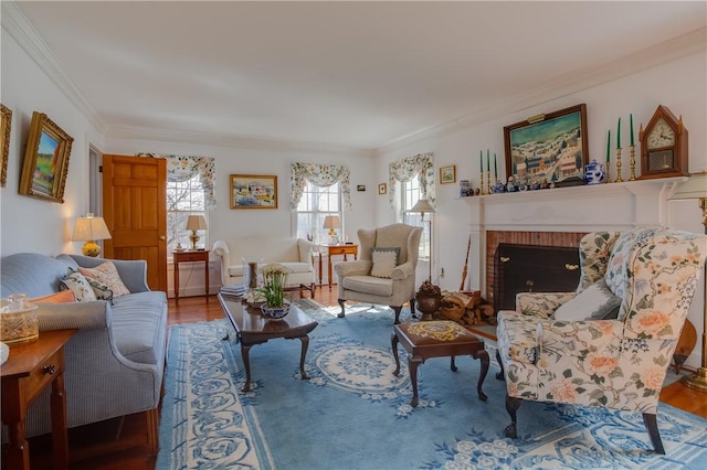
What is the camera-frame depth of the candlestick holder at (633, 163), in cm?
304.5
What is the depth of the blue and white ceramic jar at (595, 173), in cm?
320.7
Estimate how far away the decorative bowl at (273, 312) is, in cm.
268.6
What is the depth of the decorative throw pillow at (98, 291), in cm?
280.9
